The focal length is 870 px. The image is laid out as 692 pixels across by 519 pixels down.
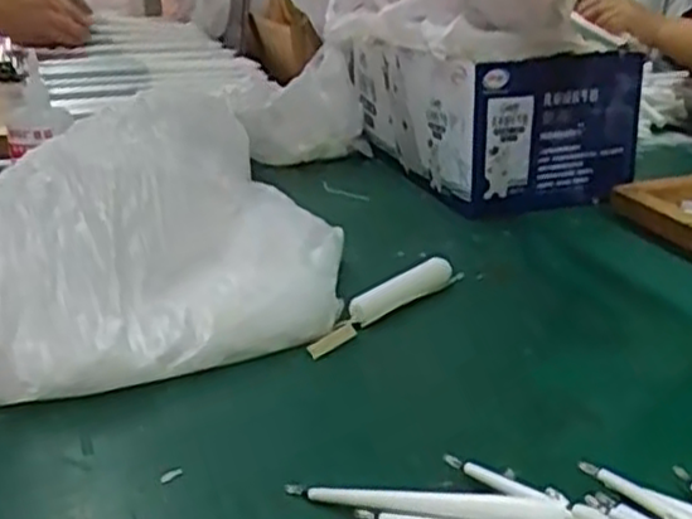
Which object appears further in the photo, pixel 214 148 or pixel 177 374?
pixel 214 148

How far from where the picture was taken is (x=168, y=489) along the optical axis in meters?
0.396

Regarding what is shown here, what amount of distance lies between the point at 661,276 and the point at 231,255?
11.94 inches

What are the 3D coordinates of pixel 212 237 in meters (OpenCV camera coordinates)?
(-0.092, -0.015, 0.595)

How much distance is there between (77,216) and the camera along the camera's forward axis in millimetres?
504

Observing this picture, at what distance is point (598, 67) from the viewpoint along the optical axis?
2.338ft

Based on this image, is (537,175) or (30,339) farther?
(537,175)

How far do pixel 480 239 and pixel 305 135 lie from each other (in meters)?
0.253

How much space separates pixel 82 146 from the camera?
52.1 cm

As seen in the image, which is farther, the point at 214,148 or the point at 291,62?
the point at 291,62

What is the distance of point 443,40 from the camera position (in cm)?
72.4

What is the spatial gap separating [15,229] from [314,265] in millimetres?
179

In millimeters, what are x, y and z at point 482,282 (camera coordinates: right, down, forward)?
(96, 16, 611)

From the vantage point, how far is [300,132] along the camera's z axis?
879 mm

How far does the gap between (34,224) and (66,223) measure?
0.017 metres

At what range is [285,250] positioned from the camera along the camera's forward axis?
55.6 centimetres

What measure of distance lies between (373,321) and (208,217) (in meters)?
0.142

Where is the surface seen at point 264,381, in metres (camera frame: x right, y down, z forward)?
(-0.046, 0.069, 0.488)

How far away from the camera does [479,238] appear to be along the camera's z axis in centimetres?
69.8

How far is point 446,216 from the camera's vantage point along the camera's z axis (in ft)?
2.384

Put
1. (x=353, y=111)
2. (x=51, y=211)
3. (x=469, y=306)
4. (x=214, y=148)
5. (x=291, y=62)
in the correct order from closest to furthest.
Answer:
(x=51, y=211), (x=469, y=306), (x=214, y=148), (x=353, y=111), (x=291, y=62)

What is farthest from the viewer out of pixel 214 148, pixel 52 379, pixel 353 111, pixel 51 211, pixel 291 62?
pixel 291 62

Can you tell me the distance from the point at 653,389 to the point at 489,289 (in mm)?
154
